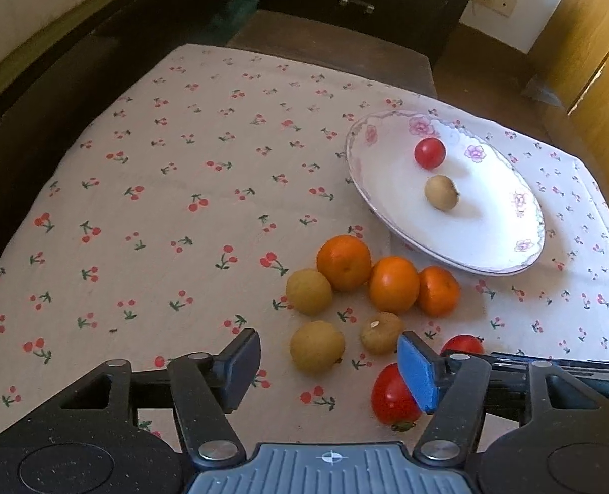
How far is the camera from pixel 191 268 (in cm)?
22.0

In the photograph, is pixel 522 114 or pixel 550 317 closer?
pixel 550 317

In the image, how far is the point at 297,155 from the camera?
30.4 centimetres

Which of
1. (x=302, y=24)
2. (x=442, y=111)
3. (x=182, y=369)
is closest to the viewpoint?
(x=182, y=369)

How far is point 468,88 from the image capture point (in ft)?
3.43

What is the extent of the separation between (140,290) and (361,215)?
0.540ft

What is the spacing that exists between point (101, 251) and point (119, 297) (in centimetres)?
3.5

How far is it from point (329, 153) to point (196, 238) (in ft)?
0.47

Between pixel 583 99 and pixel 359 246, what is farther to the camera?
pixel 583 99

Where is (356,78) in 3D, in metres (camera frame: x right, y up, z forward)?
(0.057, 0.195, 0.402)

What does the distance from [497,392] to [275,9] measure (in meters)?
1.03

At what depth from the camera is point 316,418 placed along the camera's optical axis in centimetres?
18.5

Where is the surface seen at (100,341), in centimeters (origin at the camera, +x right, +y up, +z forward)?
(-11.1, -5.1, 17.9)

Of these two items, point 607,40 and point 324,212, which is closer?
point 324,212

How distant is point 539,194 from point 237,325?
346 mm

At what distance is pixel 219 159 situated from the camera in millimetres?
279

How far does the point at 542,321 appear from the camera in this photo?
0.836 feet

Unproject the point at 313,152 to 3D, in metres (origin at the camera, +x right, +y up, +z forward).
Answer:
(0.007, 0.079, 0.311)

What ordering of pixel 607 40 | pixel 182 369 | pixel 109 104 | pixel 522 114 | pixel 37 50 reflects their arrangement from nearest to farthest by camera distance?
pixel 182 369 < pixel 37 50 < pixel 109 104 < pixel 607 40 < pixel 522 114

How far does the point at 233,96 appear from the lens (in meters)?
0.34

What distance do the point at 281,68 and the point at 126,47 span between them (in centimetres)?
17.6

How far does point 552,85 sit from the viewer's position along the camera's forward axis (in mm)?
1000

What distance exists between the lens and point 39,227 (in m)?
0.20
